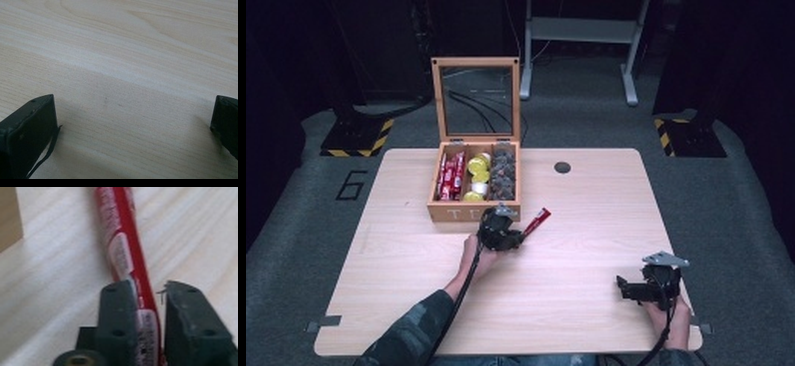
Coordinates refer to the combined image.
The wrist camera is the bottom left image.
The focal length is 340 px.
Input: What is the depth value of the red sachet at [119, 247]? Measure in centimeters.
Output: 11.4 centimeters
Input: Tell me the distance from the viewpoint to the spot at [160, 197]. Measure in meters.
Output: 0.153 meters
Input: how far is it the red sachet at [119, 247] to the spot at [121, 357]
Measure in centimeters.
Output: 5.1 centimeters
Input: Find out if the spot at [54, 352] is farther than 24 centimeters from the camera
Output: nope
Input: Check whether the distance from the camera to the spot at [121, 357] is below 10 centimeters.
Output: yep
